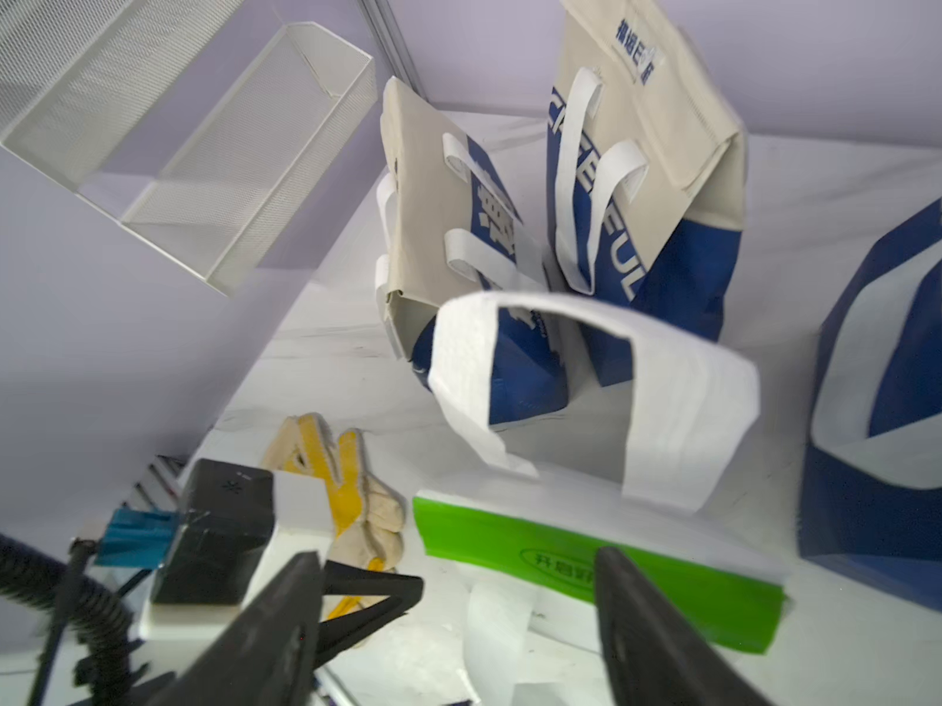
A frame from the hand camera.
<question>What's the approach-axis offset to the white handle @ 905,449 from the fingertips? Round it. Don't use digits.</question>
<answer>eight centimetres</answer>
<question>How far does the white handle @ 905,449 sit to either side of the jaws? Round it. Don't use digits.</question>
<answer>twenty-one centimetres to the right</answer>
